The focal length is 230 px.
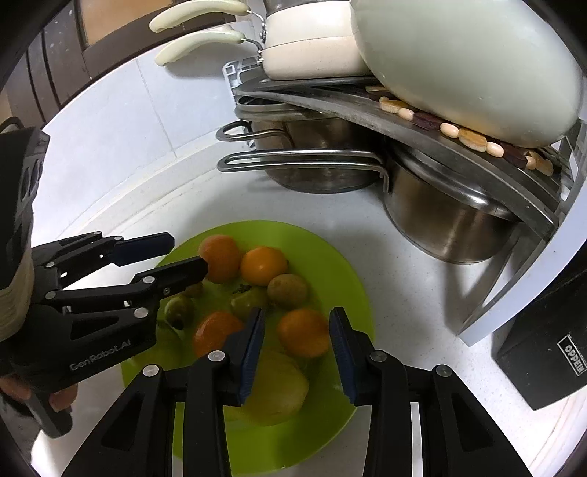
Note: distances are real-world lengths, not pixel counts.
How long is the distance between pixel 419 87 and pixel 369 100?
0.171ft

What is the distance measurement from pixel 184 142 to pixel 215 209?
0.15m

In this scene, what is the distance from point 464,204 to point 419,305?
0.09 metres

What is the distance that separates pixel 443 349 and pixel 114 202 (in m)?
0.47

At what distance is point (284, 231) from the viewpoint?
20.7 centimetres

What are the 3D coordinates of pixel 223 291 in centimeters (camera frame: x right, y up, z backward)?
(-6.4, -3.4, -18.9)

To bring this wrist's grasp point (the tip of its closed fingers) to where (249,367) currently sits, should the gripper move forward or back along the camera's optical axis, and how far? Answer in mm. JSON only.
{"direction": "back", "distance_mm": 53}

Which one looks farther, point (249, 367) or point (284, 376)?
point (284, 376)

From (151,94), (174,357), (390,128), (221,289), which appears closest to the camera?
(390,128)

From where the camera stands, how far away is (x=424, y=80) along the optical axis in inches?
2.71

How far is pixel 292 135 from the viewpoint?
201 millimetres

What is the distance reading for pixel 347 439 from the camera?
0.11 metres

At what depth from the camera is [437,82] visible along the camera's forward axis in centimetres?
6.3

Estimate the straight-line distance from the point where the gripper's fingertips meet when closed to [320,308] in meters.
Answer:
0.04

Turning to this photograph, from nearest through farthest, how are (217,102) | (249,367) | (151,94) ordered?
1. (249,367)
2. (151,94)
3. (217,102)

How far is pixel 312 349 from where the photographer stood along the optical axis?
0.13 meters

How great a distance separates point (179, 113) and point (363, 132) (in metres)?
0.28

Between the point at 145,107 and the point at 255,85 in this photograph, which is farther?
the point at 145,107

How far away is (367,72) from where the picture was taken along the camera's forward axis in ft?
0.48

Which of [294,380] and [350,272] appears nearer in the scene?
[294,380]

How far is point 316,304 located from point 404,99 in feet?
0.50

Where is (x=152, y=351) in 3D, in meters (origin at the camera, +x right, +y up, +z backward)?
(-0.100, -0.068, -0.123)

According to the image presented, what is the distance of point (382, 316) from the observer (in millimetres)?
162

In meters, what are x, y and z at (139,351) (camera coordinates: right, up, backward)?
(-0.068, -0.043, -0.074)

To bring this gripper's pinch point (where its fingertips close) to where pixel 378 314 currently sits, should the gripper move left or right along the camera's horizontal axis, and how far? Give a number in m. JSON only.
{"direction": "right", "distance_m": 0.063}

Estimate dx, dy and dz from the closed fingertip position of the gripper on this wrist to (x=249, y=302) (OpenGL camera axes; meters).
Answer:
(-0.034, 0.002, -0.025)

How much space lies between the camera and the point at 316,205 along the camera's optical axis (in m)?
0.25
